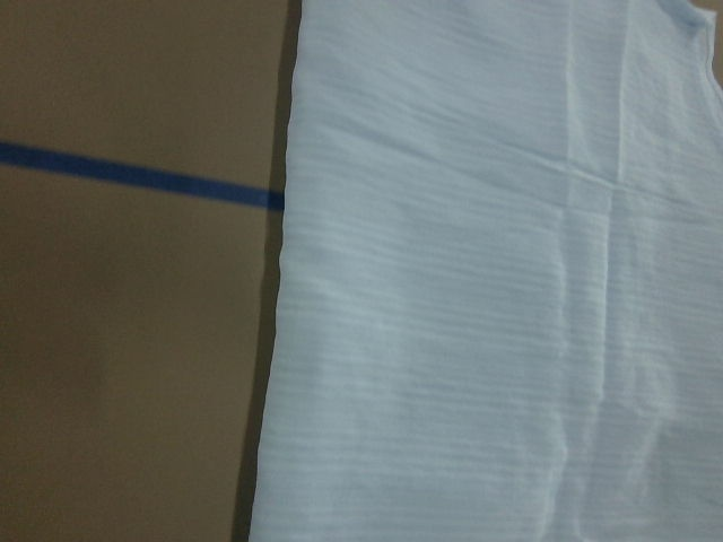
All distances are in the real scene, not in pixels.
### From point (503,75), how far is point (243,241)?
185 millimeters

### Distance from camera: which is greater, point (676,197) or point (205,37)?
point (676,197)

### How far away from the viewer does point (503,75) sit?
311 millimeters

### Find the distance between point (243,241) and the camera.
243 millimeters

